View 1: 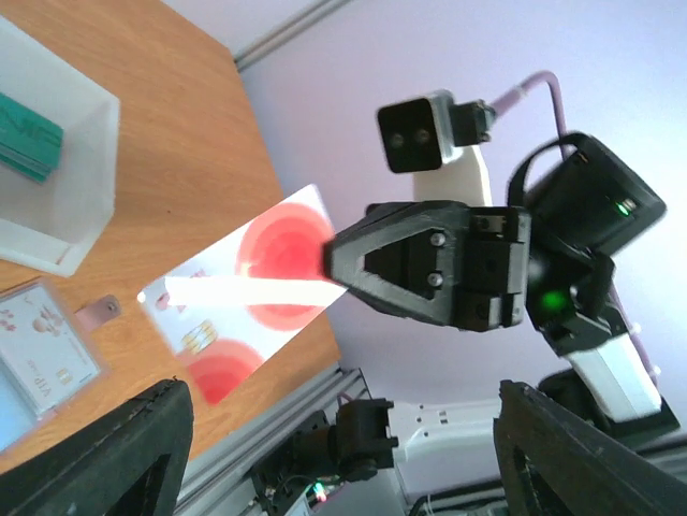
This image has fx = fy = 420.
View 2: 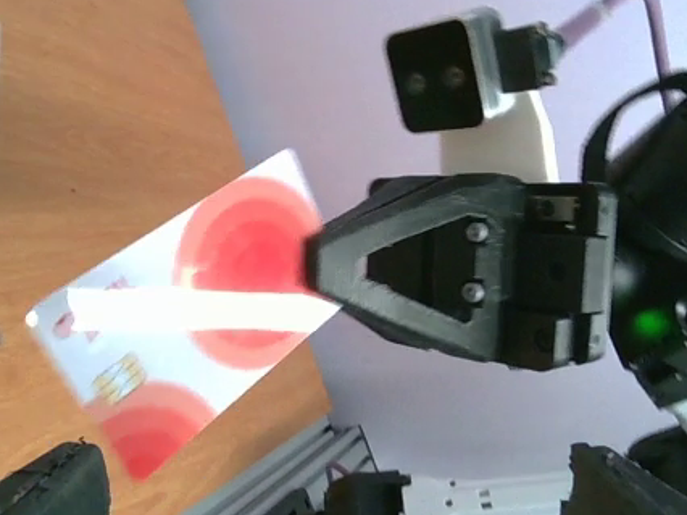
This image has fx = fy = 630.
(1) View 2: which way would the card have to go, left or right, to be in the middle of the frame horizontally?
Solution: right
